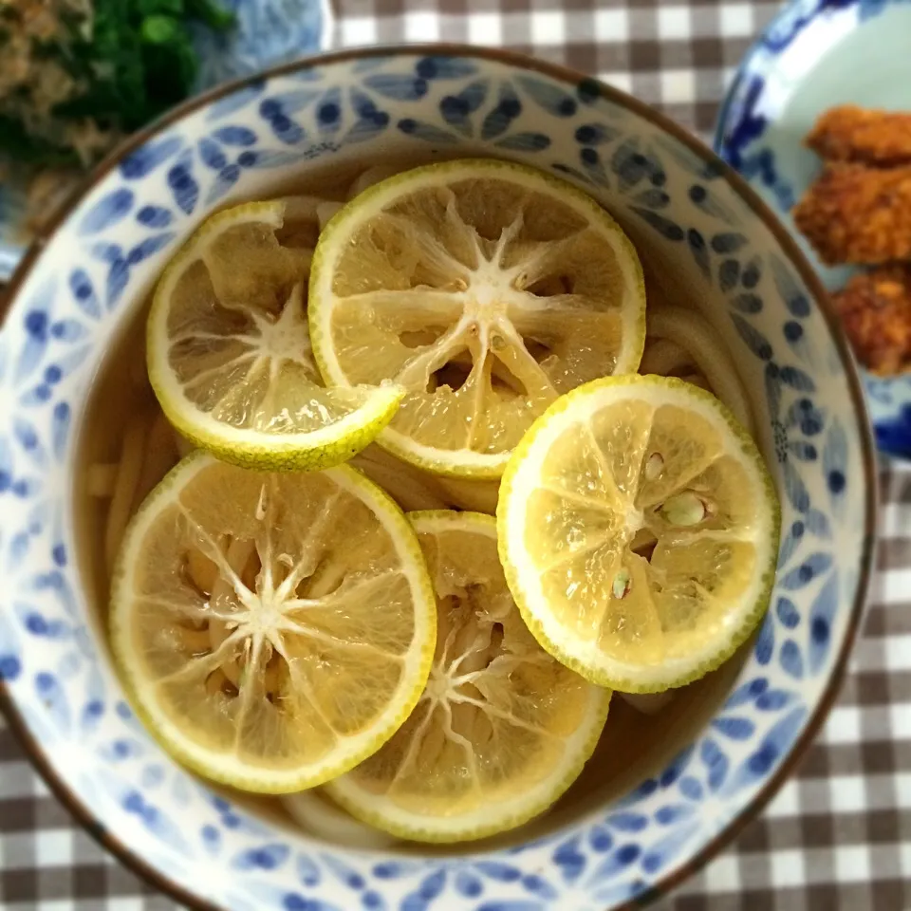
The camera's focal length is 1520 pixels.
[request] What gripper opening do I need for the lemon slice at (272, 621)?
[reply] Approx. 5.9 cm.
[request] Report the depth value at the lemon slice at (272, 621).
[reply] Approx. 25.7 cm.
